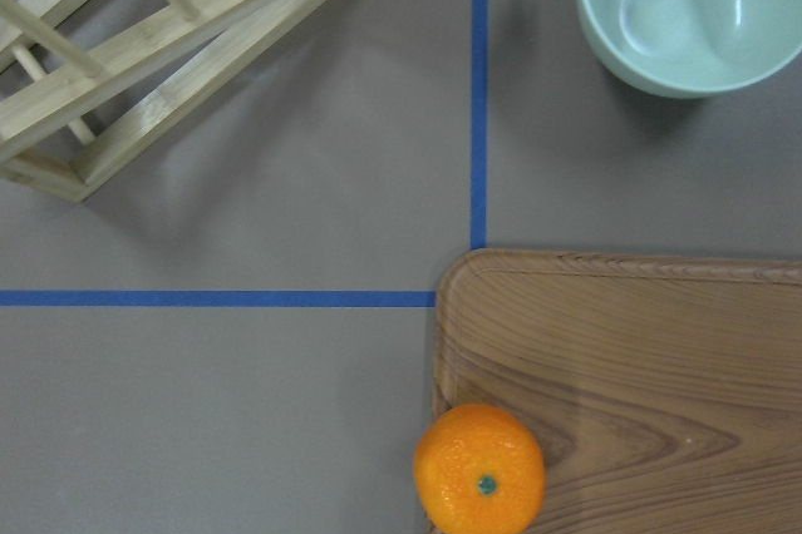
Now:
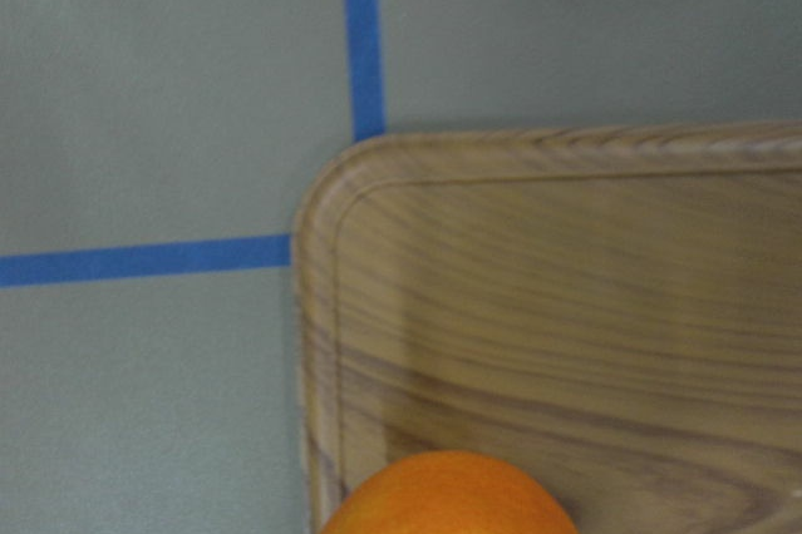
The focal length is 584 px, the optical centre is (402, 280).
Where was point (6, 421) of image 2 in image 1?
[272, 379]
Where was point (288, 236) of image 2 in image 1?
[434, 292]
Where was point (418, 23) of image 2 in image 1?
[506, 197]
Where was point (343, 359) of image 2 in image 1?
[461, 353]
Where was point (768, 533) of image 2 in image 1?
[673, 461]
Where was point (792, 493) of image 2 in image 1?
[686, 440]
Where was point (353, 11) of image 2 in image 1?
[475, 189]
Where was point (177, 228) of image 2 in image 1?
[378, 284]
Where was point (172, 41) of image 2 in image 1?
[387, 195]
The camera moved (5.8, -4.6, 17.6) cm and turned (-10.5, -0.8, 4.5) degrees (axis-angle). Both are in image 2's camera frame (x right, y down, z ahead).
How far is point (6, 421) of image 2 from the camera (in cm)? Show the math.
Match in image 1: (272, 379)
Lens distortion: small
Without the rotation = (272, 379) rotated by (10.5, 0.8, -4.5) degrees = (286, 280)
Parallax in x = 286 - 6 = 280 px
Pixels from centre = 286 - 402 = -116 px
Depth = (focal length * move right - pixels from centre * move ahead) / parallax = (584 * 5.8 - (-116) * 17.6) / 280 = (3387.2 - (-2041.6)) / 280 = 5428.8 / 280 = 19.4 cm
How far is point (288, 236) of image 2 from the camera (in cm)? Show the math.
Match in image 1: (434, 292)
Lens distortion: small
Without the rotation = (434, 292) rotated by (10.5, 0.8, -4.5) degrees = (439, 181)
Parallax in x = 439 - 288 = 151 px
Pixels from centre = 439 - 402 = 37 px
Depth = (focal length * move right - pixels from centre * move ahead) / parallax = (584 * 5.8 - 37 * 17.6) / 151 = (3387.2 - 651.2) / 151 = 2736 / 151 = 18.1 cm
